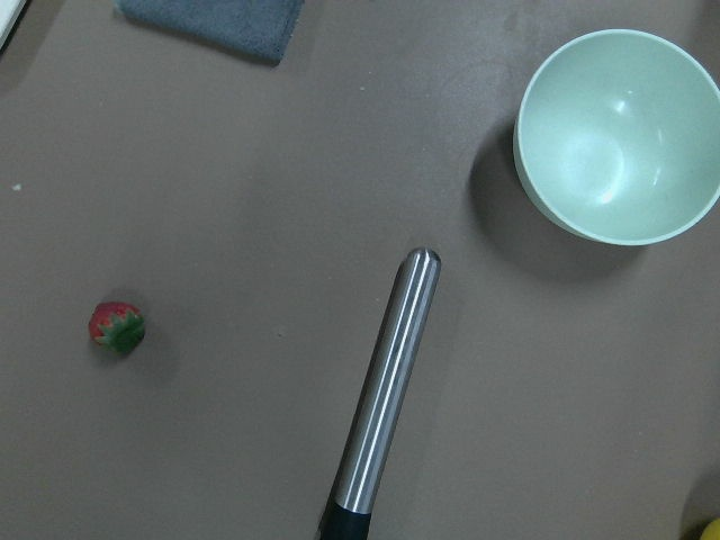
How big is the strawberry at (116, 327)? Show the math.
Real size ~ 2.9 cm
Edge pixels: (108, 348), (127, 303)
Size in pixels = sqrt((127 - 108)**2 + (348 - 303)**2) = 49 px
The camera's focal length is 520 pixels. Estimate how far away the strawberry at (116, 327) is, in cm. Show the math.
Depth = focal length * real size / size in pixels = 520 * 2.9 / 49 = 30.8 cm
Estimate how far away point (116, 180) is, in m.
0.356
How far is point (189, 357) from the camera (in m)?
0.348
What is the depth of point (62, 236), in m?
0.351
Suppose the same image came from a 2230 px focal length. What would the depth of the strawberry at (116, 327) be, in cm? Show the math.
Depth = focal length * real size / size in pixels = 2230 * 2.9 / 49 = 132.0 cm
